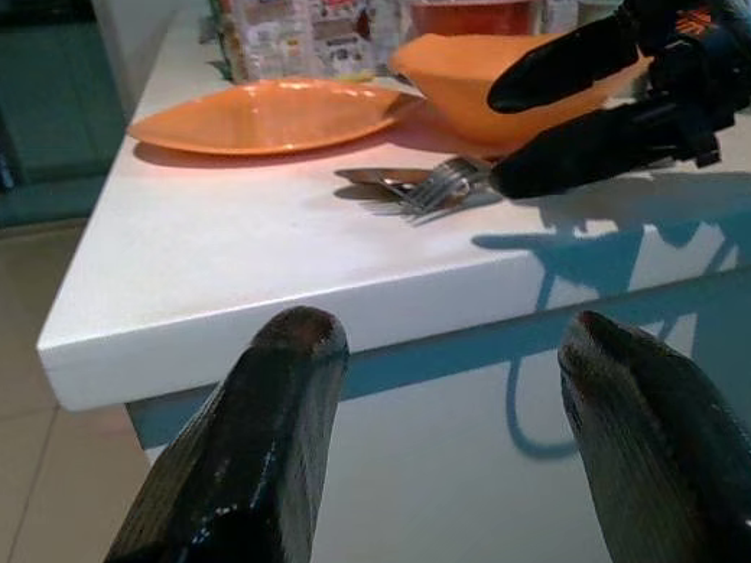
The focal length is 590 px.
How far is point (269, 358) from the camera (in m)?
0.078
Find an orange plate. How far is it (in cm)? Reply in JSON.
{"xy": [291, 114], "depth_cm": 51.4}
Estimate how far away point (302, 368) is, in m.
0.077
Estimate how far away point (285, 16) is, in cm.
56.9
